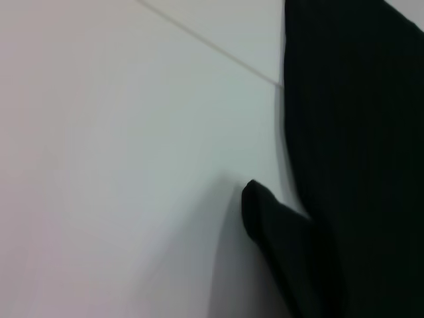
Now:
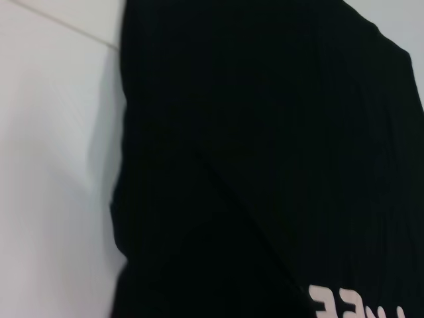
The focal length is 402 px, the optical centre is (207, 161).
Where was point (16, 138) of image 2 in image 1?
[224, 154]
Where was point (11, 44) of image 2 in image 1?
[214, 81]
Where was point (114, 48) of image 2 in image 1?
[279, 86]
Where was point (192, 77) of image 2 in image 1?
[340, 115]
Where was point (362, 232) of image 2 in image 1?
out of view
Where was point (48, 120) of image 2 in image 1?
[242, 142]
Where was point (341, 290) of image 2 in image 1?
out of view
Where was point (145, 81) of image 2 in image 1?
[305, 116]
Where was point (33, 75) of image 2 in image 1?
[229, 105]
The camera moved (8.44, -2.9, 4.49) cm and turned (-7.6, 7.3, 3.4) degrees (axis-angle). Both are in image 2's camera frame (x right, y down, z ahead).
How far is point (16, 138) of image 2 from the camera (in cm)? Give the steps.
In image 1: (224, 154)
Lens distortion: small
With the camera's turn undone = (224, 154) rotated by (7.6, -7.3, -3.4) degrees = (170, 101)
Disparity in x = 170 - 16 = 154 px
Pixels from centre = 170 - 207 = -37 px
Depth = (focal length · move right - pixels from centre · move ahead) / disparity = (402 · 8.44 - (-37) · 4.49) / 154 = (3392.88 - (-166.13)) / 154 = 3559.01 / 154 = 23.1 cm
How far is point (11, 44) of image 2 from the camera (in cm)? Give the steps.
In image 1: (214, 81)
Lens distortion: small
With the camera's turn undone = (214, 81) rotated by (7.6, -7.3, -3.4) degrees = (155, 24)
Disparity in x = 155 - 11 = 144 px
Pixels from centre = 155 - 207 = -52 px
Depth = (focal length · move right - pixels from centre · move ahead) / disparity = (402 · 8.44 - (-52) · 4.49) / 144 = (3392.88 - (-233.48)) / 144 = 3626.36 / 144 = 25.2 cm
